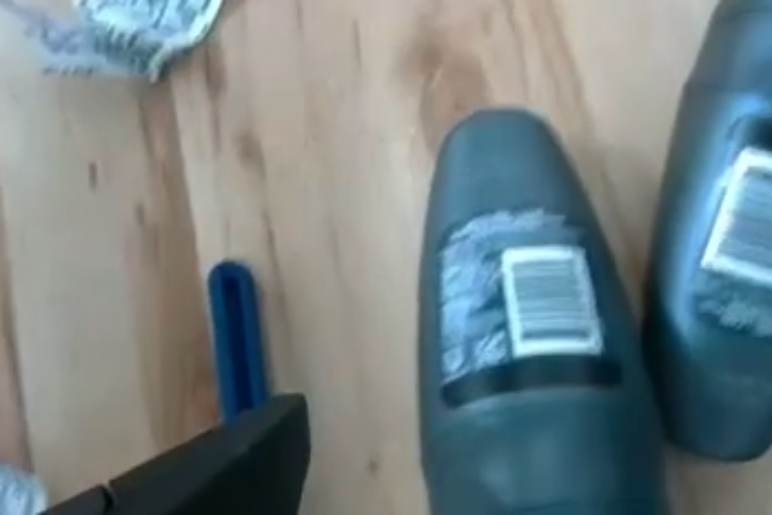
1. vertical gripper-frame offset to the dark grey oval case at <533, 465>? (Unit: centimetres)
down by 1.0 centimeters
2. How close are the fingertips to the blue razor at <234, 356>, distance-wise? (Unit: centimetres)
~8.1 centimeters
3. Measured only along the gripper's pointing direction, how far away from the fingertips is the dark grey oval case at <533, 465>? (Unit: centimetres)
~0.9 centimeters
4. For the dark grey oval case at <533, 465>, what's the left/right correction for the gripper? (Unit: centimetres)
left by 0.2 centimeters
